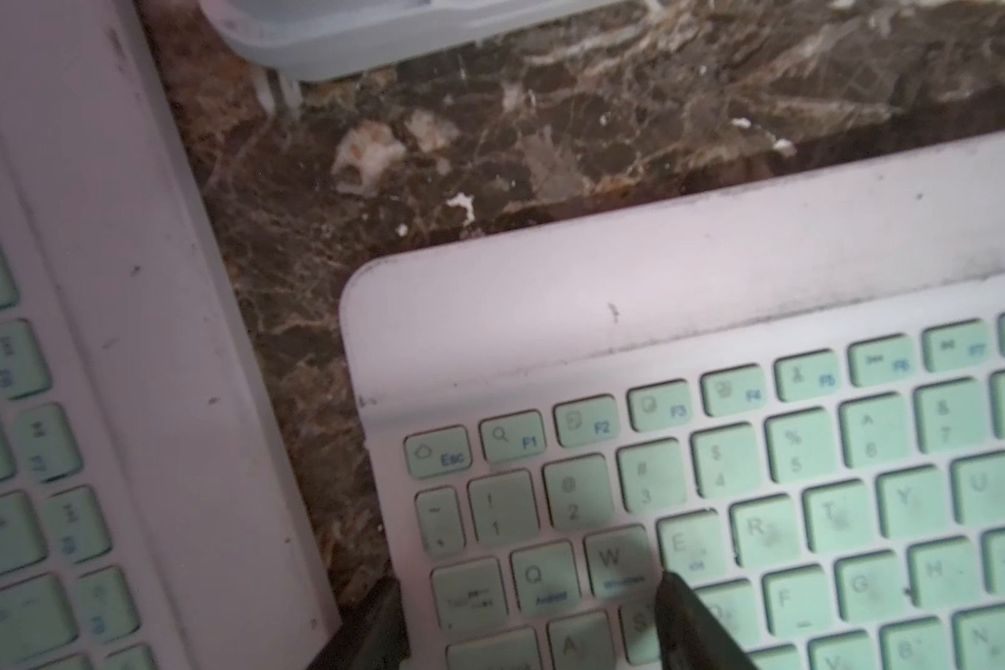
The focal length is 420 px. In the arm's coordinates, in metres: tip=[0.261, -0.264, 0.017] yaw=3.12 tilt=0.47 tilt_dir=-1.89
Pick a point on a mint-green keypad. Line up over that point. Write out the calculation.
Mint-green keypad: at (803, 450)
Going straight down, the gripper lands at: (528, 597)
Gap right in the image ≈ 0.056 m
Gap up in the image ≈ 0.033 m
Image right, in the arm's axes = (cos(yaw), sin(yaw)) = (cos(3.12), sin(3.12)) = (-1.000, 0.022)
Image up, in the arm's axes = (-sin(yaw), cos(yaw)) = (-0.022, -1.000)
Move = gap right * image right + gap up * image up = 0.056 * (-1.000, 0.022) + 0.033 * (-0.022, -1.000) = (-0.057, -0.032) m
Goal = tip + move = (0.261, -0.264) + (-0.057, -0.032) = (0.204, -0.296) m
Length of the move = sqrt((-0.057)^2 + (-0.032)^2) = 0.065 m
Lined up to begin with (within 0.02 m)? 0.065 >= 0.02, so no
